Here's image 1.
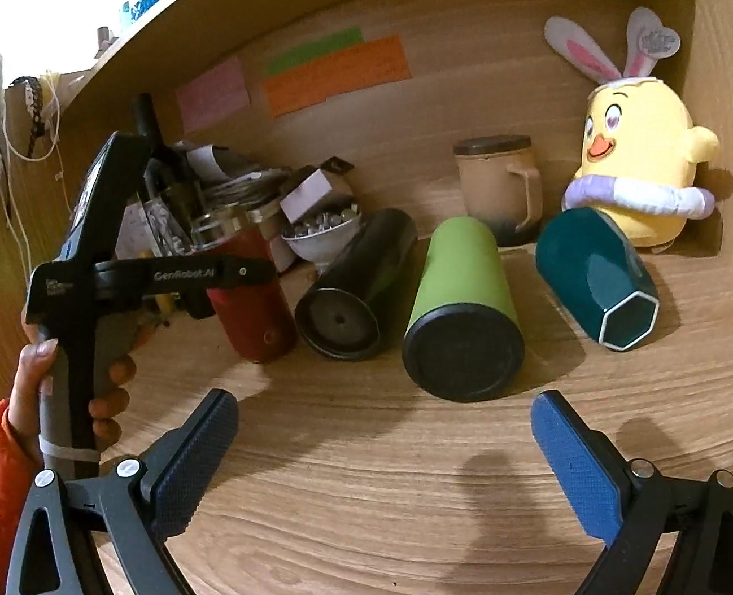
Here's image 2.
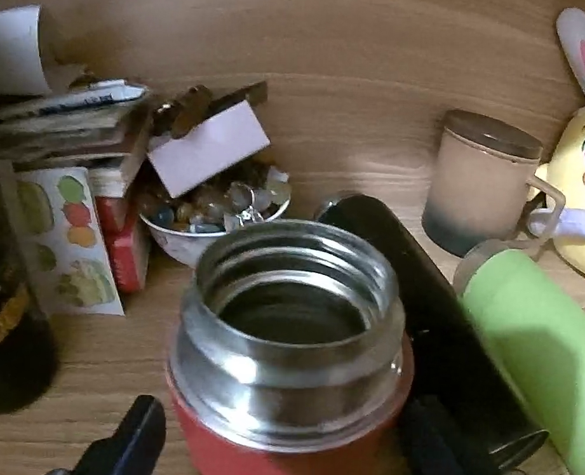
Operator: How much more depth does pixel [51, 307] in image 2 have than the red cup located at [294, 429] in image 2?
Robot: I'd say 16.5 cm.
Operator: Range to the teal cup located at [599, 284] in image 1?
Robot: It's about 17.3 cm away.
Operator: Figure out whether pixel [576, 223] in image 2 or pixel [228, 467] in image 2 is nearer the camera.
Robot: Closer: pixel [228, 467] in image 2
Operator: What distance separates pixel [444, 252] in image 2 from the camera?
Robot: 33.2 cm.
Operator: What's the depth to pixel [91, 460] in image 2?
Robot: I'd say 7.1 cm.
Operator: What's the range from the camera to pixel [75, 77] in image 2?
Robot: Pixel [75, 77] in image 2 sits about 23.0 cm away.
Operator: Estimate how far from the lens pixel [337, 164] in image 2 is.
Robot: Close to 34.9 cm.
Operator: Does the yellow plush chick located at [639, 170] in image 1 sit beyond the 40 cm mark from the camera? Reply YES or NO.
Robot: NO
